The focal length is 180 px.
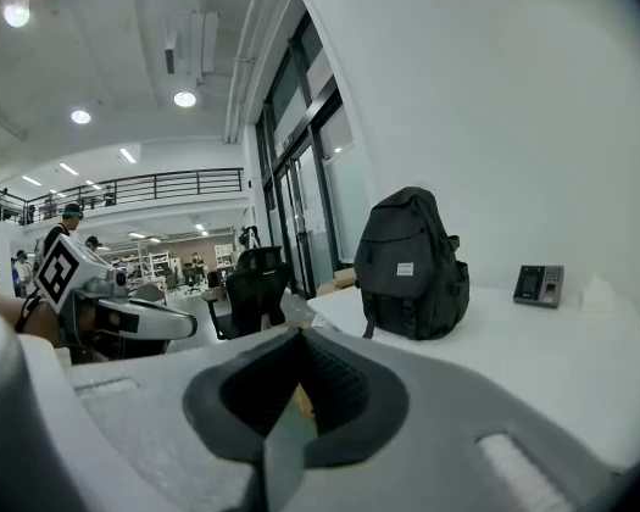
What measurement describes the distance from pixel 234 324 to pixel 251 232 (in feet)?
10.94

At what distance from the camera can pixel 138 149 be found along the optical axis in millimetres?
3493

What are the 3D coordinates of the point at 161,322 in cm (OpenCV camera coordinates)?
(-14.4, 6.6, 13.1)

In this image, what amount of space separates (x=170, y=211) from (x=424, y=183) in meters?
5.86

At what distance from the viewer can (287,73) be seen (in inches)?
103.39

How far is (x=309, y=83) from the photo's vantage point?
2209 mm

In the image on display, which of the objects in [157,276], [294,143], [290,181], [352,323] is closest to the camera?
[352,323]

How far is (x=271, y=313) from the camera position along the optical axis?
56.81 inches

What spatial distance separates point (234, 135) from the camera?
15.501 ft

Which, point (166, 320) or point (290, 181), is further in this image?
point (290, 181)

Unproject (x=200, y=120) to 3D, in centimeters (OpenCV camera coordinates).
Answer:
(-347.3, -403.3, 391.6)

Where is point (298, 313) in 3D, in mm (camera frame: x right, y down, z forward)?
(-330, 911, 2830)

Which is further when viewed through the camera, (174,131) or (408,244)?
(174,131)

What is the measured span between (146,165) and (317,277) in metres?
5.99

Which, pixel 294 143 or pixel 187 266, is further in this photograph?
pixel 187 266

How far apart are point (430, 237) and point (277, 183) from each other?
3.66 metres

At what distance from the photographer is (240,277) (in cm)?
108.1

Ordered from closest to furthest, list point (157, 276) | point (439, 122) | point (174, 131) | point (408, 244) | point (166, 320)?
1. point (166, 320)
2. point (408, 244)
3. point (439, 122)
4. point (174, 131)
5. point (157, 276)

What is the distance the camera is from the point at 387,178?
1116 millimetres

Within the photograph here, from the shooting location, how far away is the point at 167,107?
317.3 centimetres

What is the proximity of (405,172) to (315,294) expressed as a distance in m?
2.46

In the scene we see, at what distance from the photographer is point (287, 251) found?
12.475 feet

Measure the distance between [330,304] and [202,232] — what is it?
21.618ft
